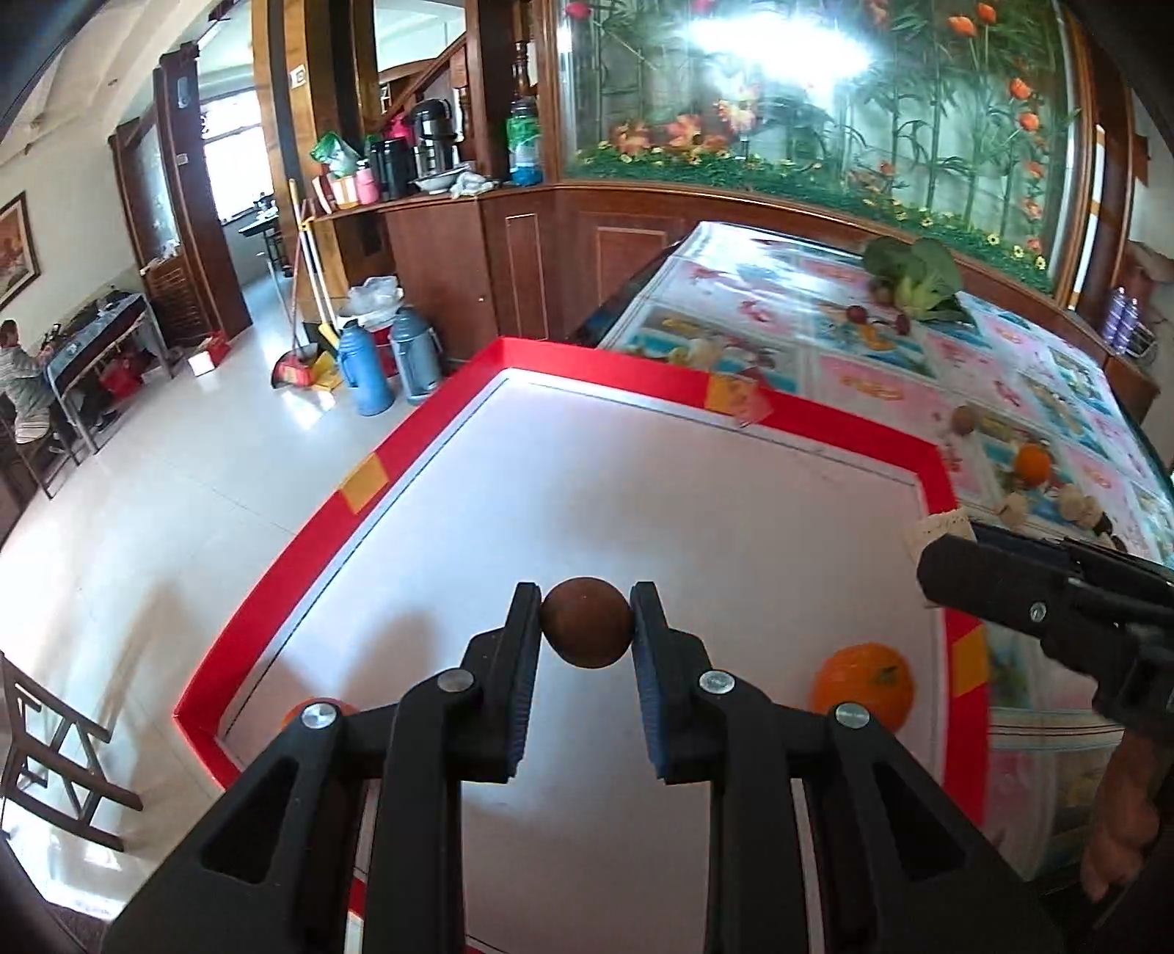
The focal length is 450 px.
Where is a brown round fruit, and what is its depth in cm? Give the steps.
Pixel: (585, 614)
Edges: (567, 580), (609, 665)
Size in pixels = √((609 - 567)² + (665 - 580)²) = 95 px
Physical size ≈ 2.4 cm
Depth = focal length · physical size / size in pixels = 450 · 2.4 / 95 = 11.4 cm
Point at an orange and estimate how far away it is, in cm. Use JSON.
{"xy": [870, 674], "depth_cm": 10.5}
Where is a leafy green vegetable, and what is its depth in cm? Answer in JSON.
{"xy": [923, 273], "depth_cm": 36.4}
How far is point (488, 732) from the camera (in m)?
0.069
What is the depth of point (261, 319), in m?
2.586
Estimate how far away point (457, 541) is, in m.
0.185
